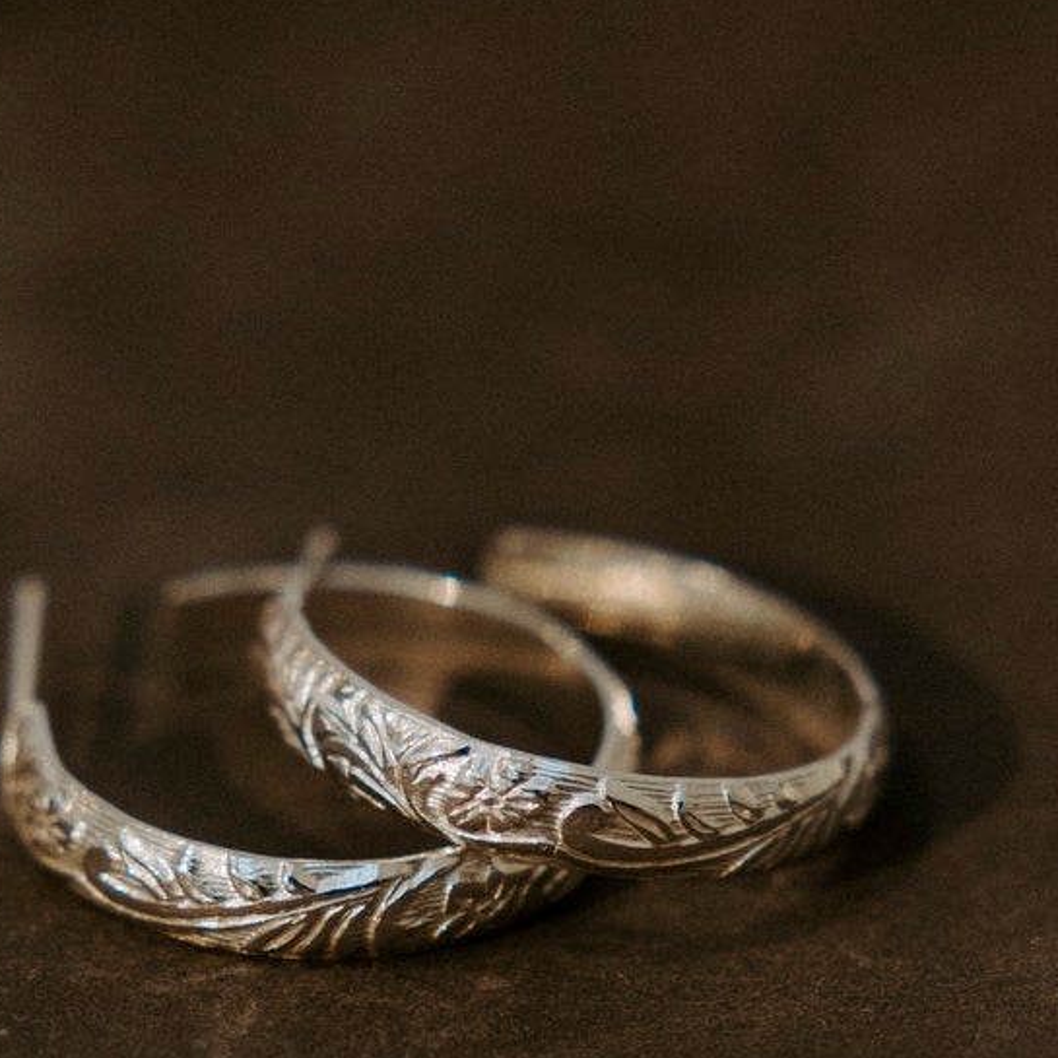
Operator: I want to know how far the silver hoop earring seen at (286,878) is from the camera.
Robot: Around 7.3 in
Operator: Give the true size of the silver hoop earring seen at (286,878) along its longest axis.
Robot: Around 1.0 in
